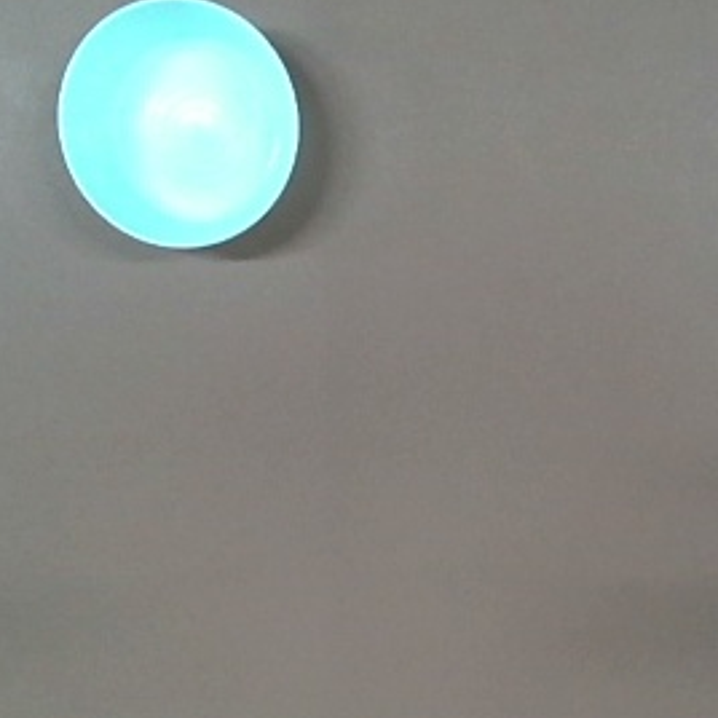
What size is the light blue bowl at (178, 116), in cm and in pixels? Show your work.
True span ≈ 12.0 cm
Edge pixels: (90, 32), (266, 208)
Span in pixels = √((266 − 90)² + (208 − 32)²) = 249 px
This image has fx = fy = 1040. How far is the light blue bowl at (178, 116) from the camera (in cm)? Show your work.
Depth = focal length × true span / span in pixels = 1040 × 12.0 / 249 = 50.1 cm
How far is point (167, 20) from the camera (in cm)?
51.2
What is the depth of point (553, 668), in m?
0.62
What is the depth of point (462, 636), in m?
0.62
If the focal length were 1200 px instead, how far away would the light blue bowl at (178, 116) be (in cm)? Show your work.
Depth = focal length × true span / span in pixels = 1200 × 12.0 / 249 = 57.8 cm
